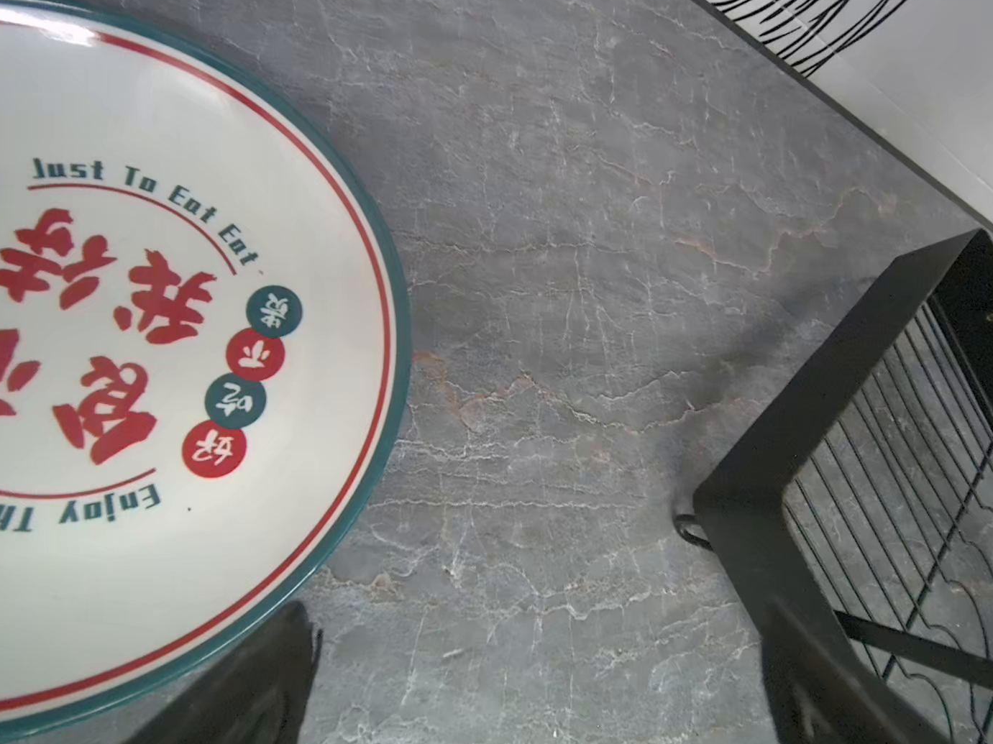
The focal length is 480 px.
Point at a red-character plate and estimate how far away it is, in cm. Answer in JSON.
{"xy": [80, 358], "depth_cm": 15.6}
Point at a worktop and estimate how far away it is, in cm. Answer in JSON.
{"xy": [563, 209], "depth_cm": 25.7}
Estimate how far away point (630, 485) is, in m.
0.24
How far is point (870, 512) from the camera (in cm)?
32.1
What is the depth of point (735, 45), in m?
0.35
